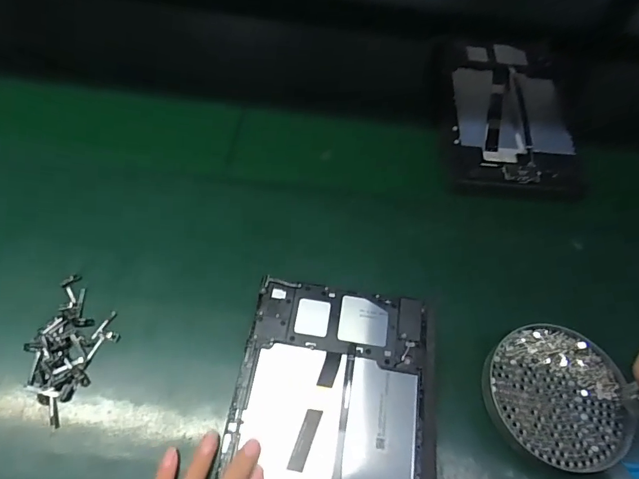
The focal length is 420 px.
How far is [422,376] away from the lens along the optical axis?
13.64 inches

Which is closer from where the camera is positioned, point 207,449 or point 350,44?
point 207,449

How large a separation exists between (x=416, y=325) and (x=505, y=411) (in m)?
0.097

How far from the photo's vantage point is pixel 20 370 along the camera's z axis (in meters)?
0.346

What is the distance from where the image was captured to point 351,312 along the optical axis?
0.373 m

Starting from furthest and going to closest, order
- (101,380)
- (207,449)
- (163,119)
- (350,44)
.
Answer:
1. (350,44)
2. (163,119)
3. (101,380)
4. (207,449)

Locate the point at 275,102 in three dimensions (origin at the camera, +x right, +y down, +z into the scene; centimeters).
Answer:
(-6.9, -21.4, 66.5)

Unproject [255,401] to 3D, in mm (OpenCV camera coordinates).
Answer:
(-53, 135, 348)

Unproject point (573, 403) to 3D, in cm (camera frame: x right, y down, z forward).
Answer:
(21.1, 13.6, 34.9)

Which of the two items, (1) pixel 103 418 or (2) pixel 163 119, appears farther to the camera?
(2) pixel 163 119

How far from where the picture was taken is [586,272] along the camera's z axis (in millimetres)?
655

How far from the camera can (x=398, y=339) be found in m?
0.361

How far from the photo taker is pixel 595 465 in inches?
12.65

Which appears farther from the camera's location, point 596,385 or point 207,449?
point 596,385

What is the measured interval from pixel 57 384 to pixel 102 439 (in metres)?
0.062

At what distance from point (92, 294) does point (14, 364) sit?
8.0cm

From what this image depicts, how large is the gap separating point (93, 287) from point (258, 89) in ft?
1.368

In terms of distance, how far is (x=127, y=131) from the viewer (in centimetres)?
49.6

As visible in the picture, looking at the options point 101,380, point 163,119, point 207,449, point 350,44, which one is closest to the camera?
point 207,449

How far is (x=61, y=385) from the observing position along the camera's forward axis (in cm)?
34.1

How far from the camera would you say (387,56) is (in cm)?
60.0

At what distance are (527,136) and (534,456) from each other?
13.20 inches

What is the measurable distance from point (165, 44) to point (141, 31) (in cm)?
3.8
